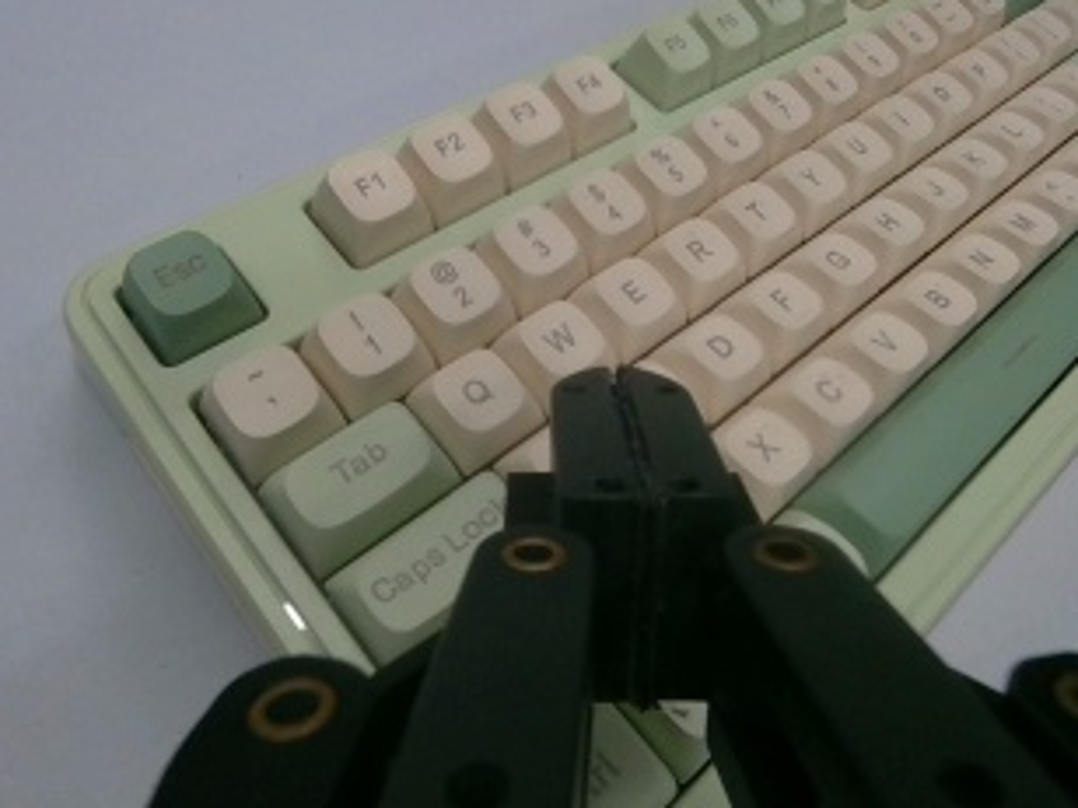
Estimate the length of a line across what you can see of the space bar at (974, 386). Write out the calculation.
Actual size ≈ 1.7 cm
Endpoints: (946, 358), (1013, 425)
Size in pixels = √((1013 - 946)² + (425 - 358)²) = 95 px
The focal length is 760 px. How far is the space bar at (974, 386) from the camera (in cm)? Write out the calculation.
Distance = focal length × actual size / size in pixels = 760 × 1.7 / 95 = 13.6 cm
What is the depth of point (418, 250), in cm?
14.9
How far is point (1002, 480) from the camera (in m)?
0.140
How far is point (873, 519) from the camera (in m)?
0.127
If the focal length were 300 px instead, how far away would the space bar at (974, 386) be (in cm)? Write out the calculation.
Distance = focal length × actual size / size in pixels = 300 × 1.7 / 95 = 5.4 cm
